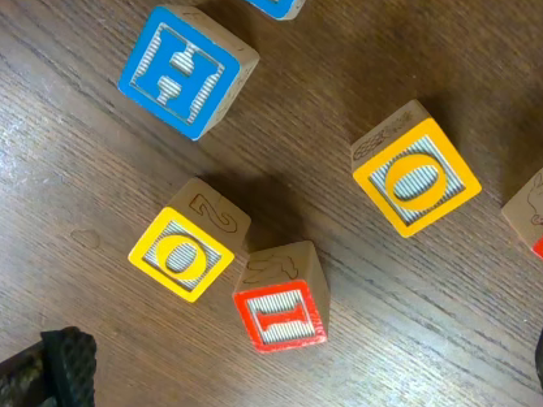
### If I want to set a napkin beside the yellow-faced cube at pixel (413,174) on the side facing the red-faced cube at pixel (283,295), which side of the yellow-faced cube at pixel (413,174) is that in the image, right or left?
left

### If the red-faced cube at pixel (283,295) were pulled directly toward the yellow-faced cube at pixel (413,174), would it move to the right or left in the image?
right

